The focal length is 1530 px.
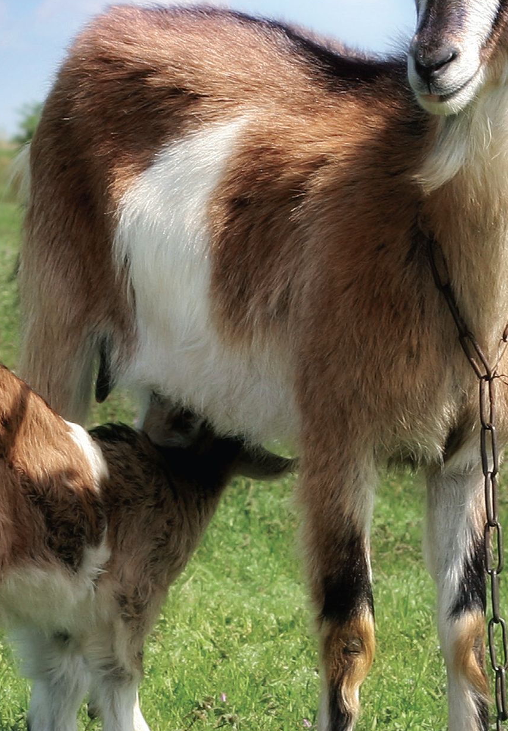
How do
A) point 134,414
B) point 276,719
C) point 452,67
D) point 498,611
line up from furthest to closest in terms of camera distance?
point 134,414, point 276,719, point 498,611, point 452,67

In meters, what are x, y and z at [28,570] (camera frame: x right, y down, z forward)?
(-0.72, 0.65, 4.91)

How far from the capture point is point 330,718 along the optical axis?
15.8ft

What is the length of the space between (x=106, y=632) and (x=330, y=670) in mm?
830

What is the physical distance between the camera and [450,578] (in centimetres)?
515

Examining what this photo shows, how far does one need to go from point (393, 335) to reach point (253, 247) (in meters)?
0.75

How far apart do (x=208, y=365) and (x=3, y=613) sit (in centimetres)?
113

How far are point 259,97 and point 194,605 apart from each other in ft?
8.52

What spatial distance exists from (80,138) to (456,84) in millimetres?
2387

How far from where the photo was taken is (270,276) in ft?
17.2

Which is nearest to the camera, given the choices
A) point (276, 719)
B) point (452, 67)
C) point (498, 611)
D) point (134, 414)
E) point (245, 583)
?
point (452, 67)

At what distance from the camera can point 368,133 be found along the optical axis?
5219mm

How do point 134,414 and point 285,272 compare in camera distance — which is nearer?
point 285,272

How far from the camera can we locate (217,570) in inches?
311

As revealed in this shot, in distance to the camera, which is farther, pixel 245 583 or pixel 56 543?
pixel 245 583

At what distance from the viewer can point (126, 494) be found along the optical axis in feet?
17.6

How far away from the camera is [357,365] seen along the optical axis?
486 centimetres

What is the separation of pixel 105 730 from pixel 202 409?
3.82 ft

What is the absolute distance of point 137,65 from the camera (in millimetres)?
6066

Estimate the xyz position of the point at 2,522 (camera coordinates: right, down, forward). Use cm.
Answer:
(-78, 48, 475)

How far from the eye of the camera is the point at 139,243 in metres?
5.68

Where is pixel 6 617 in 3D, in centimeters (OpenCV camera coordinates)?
(-81, 83, 508)

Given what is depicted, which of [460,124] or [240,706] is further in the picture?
[240,706]
